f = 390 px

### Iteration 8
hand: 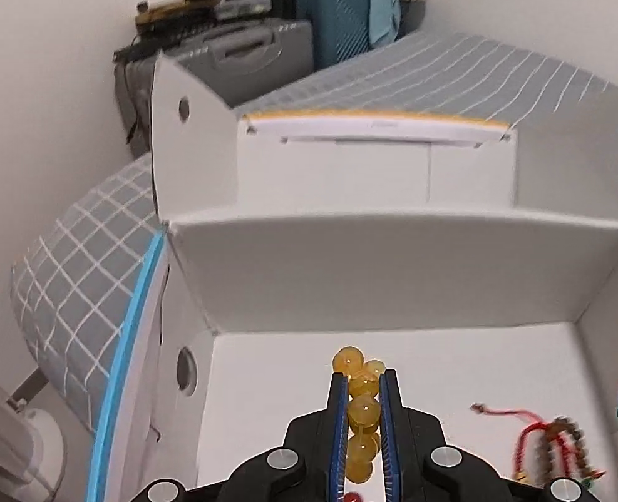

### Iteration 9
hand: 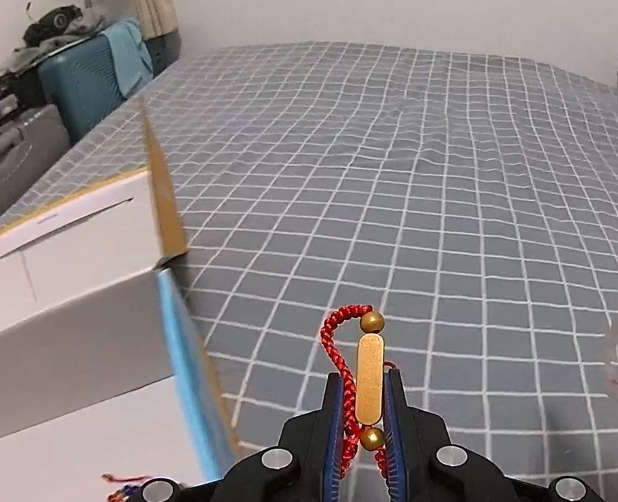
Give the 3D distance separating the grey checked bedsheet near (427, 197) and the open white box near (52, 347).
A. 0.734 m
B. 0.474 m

B

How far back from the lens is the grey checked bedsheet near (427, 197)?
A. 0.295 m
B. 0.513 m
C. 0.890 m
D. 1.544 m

B

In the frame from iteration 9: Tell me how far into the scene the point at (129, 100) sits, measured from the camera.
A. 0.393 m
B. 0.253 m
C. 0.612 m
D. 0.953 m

D

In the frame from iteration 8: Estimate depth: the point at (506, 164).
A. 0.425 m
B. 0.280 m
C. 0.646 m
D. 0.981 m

A

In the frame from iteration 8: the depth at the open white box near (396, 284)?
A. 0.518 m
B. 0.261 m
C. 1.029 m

B

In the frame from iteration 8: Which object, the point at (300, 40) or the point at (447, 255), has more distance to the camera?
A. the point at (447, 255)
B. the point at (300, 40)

B

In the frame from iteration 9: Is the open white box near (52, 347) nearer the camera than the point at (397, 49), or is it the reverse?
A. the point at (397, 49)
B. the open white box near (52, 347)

B

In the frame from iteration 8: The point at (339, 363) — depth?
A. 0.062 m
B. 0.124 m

B

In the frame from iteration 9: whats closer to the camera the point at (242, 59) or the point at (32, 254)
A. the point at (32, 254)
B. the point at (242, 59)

A

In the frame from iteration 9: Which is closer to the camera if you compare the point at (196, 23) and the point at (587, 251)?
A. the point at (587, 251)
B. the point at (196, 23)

A

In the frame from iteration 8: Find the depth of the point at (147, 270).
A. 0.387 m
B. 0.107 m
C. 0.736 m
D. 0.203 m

D

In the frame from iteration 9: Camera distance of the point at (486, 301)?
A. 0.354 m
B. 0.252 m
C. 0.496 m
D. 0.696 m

A

